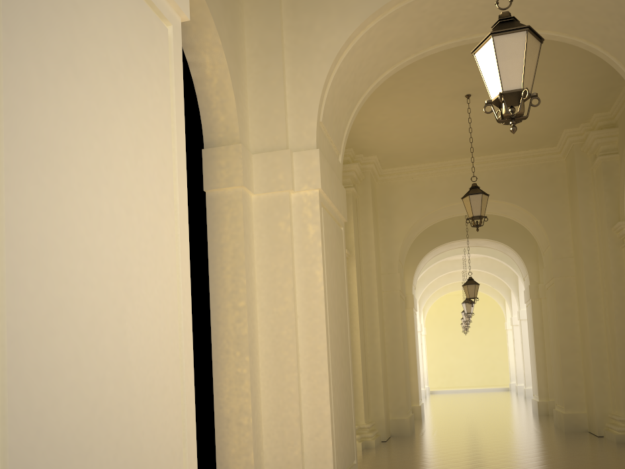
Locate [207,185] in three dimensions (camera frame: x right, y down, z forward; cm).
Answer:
(-107, -48, 606)

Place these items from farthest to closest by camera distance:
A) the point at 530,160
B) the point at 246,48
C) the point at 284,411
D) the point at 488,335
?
1. the point at 488,335
2. the point at 530,160
3. the point at 246,48
4. the point at 284,411

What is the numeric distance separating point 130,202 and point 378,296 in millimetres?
11420

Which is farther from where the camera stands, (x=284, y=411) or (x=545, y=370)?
(x=545, y=370)

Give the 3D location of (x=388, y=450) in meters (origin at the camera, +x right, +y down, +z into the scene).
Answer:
(1.54, 4.33, 11.15)

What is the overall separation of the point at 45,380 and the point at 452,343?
3938 cm

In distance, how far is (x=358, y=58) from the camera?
697cm

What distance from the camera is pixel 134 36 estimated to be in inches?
109

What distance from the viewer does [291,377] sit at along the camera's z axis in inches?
227

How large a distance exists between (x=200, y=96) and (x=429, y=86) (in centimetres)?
573

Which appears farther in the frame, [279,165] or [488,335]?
[488,335]

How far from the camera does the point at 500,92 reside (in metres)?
4.29

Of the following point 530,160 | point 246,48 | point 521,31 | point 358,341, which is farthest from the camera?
point 530,160

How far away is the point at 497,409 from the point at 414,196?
953cm

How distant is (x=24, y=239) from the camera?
6.11 feet

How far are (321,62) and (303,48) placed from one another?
26 cm

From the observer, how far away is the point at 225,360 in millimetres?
5668

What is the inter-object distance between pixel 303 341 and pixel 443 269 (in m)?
22.5

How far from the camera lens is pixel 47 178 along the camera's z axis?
2.02m

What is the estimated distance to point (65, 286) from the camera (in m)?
2.02

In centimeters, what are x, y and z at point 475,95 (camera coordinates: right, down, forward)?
(300, -252, 1123)

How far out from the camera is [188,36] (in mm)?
5948

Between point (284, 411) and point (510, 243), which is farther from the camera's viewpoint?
point (510, 243)
